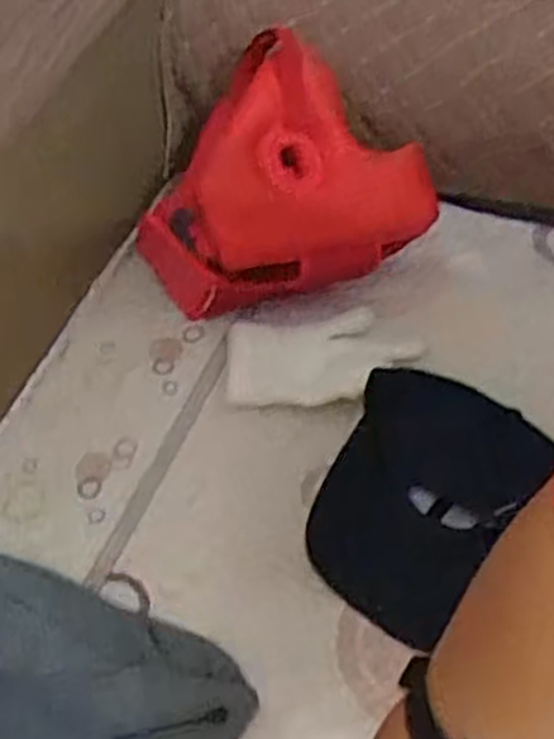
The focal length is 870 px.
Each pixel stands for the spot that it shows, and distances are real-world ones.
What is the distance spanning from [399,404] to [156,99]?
1.644 ft

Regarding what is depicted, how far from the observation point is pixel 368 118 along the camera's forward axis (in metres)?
0.954

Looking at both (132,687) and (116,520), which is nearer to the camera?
(132,687)

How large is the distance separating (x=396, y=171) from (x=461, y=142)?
0.083m

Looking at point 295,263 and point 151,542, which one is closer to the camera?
point 151,542

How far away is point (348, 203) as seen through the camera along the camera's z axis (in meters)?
0.898

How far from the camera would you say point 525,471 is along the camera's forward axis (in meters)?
0.769

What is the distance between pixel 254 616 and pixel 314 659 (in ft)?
0.193

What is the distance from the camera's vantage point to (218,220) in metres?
0.859

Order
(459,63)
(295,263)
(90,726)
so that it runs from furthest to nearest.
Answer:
(459,63), (295,263), (90,726)

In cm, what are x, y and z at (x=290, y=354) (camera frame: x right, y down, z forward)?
(1.3, -1.5, 85.7)

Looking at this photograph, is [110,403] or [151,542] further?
[110,403]

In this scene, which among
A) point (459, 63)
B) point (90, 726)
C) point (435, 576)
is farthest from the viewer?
point (459, 63)

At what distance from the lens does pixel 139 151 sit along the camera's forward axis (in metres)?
1.041

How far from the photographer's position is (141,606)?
722 mm

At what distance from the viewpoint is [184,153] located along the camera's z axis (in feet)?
3.649

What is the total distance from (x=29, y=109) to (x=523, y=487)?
61.9 centimetres

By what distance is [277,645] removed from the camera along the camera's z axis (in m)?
0.694

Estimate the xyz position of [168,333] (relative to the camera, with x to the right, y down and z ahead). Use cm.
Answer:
(-11.3, -3.9, 91.3)

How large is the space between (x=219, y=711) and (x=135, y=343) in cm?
37.8

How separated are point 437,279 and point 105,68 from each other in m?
0.427

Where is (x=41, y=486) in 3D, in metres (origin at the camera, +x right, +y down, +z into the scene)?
(-0.213, 0.104, 0.802)

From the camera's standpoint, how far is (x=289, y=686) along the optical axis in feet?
2.214
